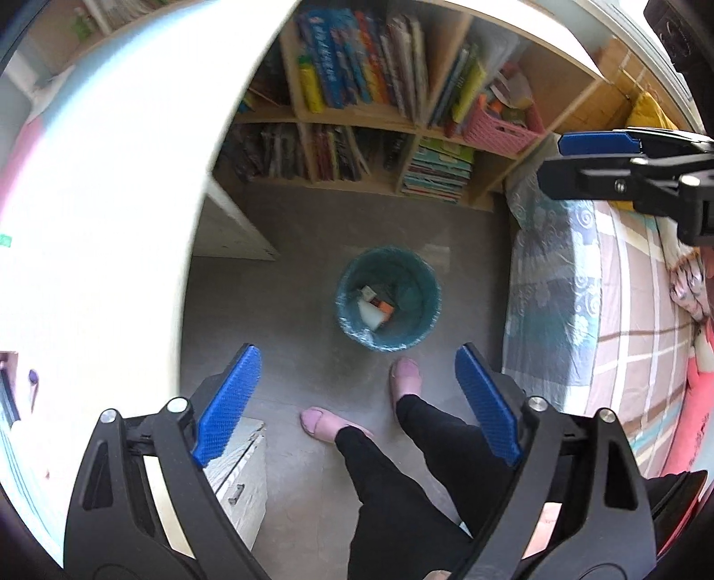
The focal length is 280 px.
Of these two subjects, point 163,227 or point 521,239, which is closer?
point 163,227

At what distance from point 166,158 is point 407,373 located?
2.651ft

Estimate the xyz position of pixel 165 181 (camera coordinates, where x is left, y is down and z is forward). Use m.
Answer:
(0.127, -0.066, 0.141)

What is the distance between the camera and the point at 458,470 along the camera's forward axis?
0.35 m

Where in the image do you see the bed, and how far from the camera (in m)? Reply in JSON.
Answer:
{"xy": [580, 312], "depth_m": 0.459}

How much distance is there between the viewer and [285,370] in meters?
0.81

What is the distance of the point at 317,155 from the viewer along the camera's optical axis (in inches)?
28.81

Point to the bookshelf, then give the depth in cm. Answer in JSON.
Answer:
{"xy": [357, 116], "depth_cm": 55.4}

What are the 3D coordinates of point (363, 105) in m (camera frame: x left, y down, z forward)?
(-0.012, -0.416, 0.558)

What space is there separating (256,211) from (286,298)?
31.8cm

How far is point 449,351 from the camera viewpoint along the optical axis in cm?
86.3

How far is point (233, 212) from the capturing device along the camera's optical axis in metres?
0.46

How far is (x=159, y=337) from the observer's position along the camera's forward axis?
5.13 inches

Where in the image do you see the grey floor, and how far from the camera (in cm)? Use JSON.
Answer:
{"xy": [286, 312], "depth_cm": 84.1}

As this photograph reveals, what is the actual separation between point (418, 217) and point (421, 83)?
0.55 meters

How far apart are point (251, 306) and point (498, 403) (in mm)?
856

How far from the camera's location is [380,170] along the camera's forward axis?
915 mm

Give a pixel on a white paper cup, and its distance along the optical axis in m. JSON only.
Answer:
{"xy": [371, 317], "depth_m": 0.770}

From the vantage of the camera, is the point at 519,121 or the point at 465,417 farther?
the point at 465,417

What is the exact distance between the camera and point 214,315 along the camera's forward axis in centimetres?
81.7

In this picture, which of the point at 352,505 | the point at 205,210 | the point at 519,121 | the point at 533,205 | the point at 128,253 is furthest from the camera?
the point at 352,505
